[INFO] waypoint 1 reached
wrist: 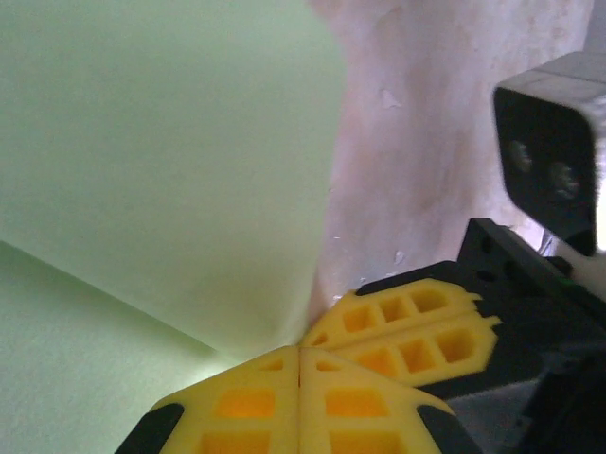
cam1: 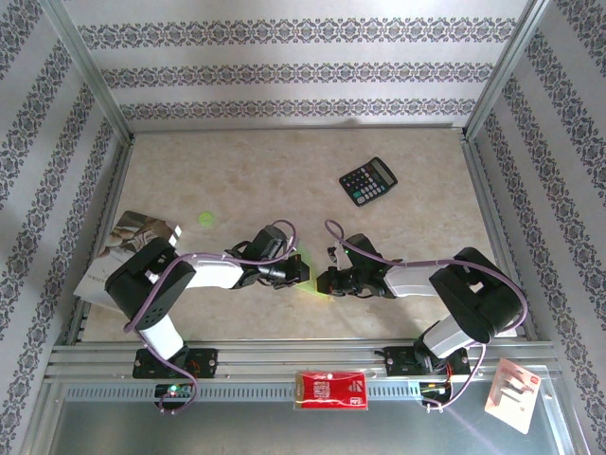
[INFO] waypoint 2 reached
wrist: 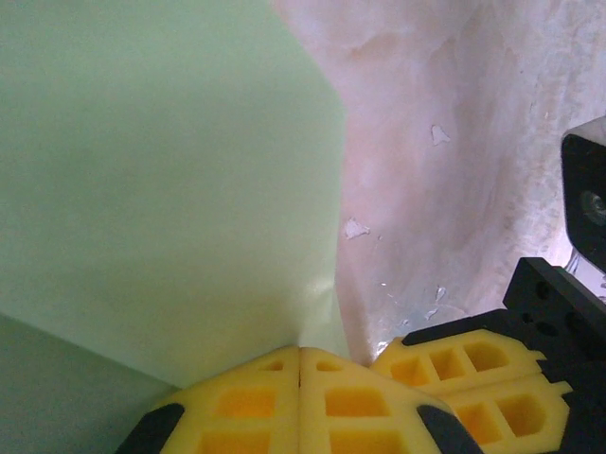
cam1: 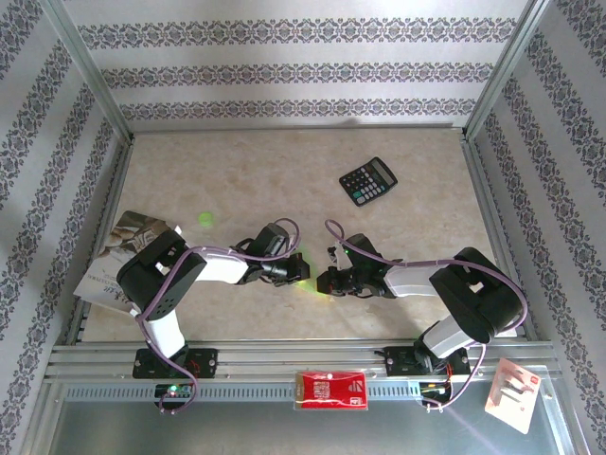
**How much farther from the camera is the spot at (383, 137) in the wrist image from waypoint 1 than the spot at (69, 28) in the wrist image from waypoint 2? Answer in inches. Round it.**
4 inches

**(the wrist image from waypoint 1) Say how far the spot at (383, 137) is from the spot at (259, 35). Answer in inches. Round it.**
~3 inches

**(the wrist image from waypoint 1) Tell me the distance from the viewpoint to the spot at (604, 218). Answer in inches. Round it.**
~3 inches

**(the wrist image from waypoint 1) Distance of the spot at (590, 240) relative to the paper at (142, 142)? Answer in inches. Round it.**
~4 inches

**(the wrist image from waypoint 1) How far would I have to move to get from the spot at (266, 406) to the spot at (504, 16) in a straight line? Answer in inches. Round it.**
~10 inches

